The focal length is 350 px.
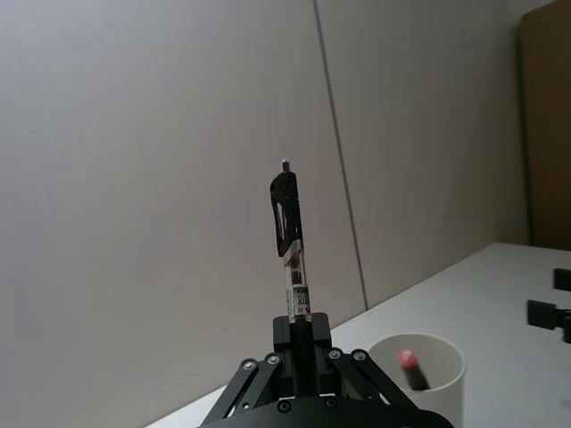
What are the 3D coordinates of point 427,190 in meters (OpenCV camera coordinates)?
(0.286, -0.038, 0.713)

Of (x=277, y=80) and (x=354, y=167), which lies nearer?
(x=277, y=80)

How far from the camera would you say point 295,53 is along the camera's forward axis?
0.539 meters

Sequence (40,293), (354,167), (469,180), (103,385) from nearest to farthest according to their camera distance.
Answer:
(40,293), (103,385), (354,167), (469,180)

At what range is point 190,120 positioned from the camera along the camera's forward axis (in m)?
0.467

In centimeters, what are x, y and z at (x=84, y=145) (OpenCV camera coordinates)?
(-23.5, -7.3, 40.4)

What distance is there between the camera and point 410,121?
67.2 centimetres

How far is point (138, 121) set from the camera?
1.421 ft

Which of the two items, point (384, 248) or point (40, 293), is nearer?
point (40, 293)

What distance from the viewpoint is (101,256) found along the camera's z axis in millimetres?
420

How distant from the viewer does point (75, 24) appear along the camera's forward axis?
1.285 ft

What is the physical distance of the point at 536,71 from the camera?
30.43 inches

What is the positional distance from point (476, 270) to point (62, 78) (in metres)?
0.772

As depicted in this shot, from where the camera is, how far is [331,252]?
0.601 metres

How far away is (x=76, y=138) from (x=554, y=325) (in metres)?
0.489

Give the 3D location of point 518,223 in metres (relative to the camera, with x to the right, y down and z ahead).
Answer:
(0.587, 0.037, 0.882)

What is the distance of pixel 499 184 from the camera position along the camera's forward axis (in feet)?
2.714

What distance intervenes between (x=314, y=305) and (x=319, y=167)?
0.757 feet

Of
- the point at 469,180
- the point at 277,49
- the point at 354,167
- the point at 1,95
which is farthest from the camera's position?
the point at 469,180

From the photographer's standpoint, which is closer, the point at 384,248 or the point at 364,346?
the point at 364,346

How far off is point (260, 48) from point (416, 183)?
1.287ft

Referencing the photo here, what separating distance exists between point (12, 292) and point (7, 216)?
8.2cm

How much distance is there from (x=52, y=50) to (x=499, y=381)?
0.637 meters
